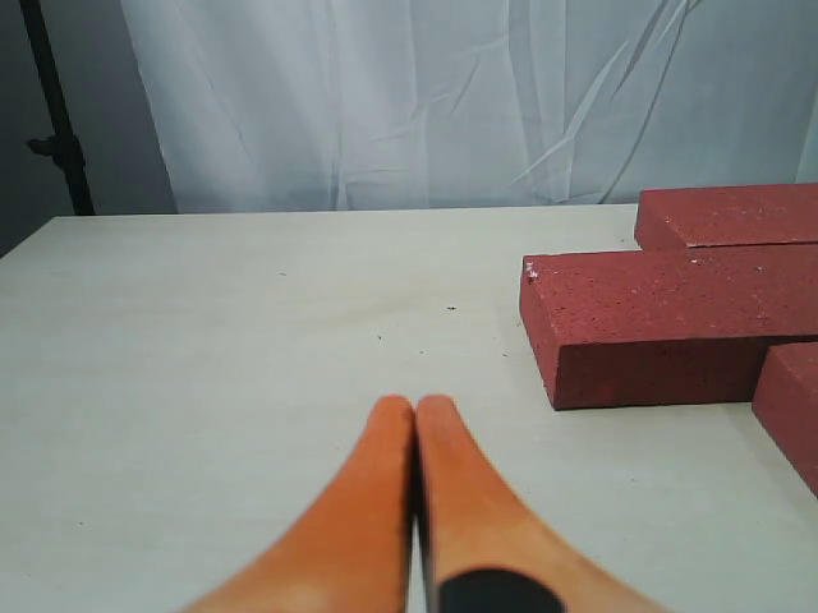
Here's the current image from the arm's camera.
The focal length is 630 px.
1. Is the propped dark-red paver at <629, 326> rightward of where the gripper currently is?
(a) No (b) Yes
b
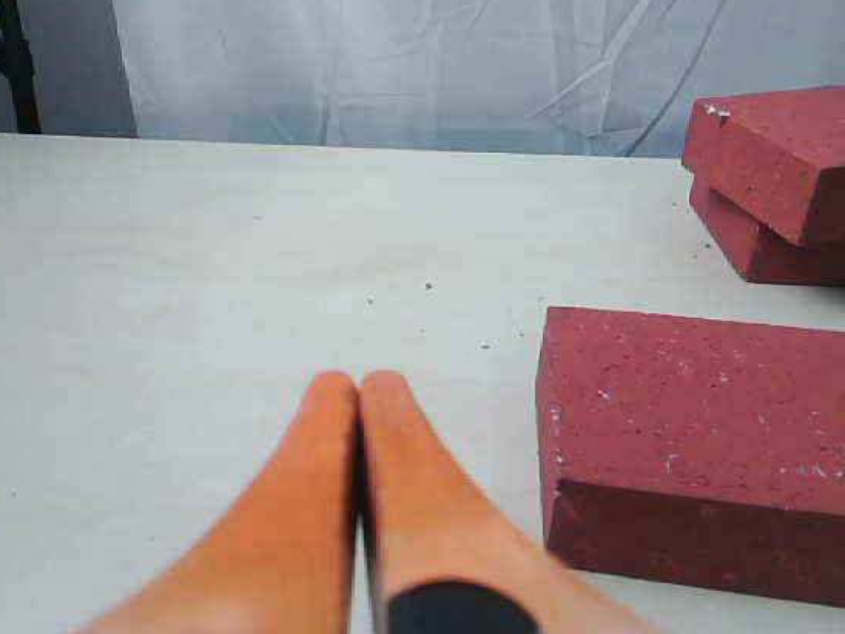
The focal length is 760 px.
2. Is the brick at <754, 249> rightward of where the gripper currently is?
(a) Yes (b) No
a
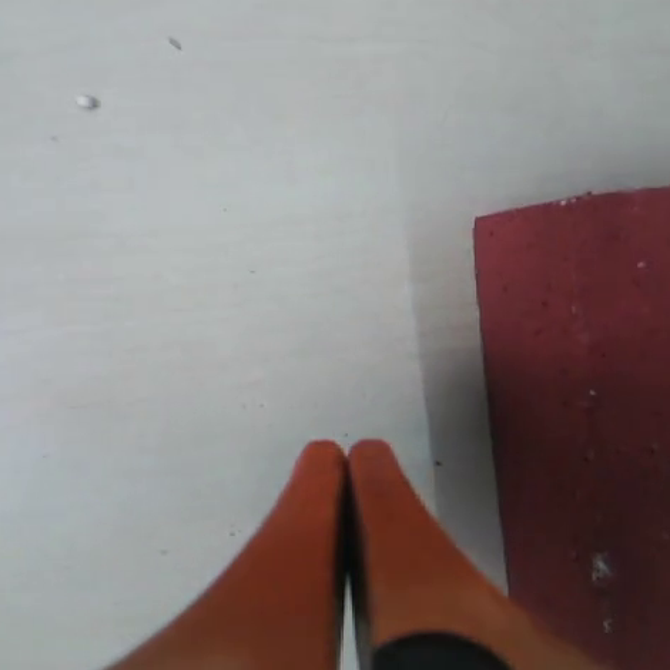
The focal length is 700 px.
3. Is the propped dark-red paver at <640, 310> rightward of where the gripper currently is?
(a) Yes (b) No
a
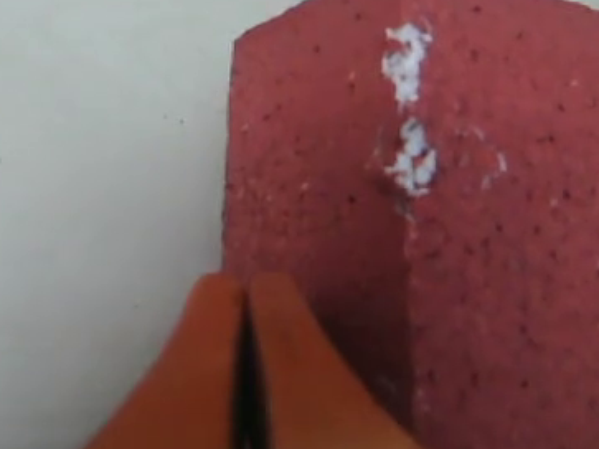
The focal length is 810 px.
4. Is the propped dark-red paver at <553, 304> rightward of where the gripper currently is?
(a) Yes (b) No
a
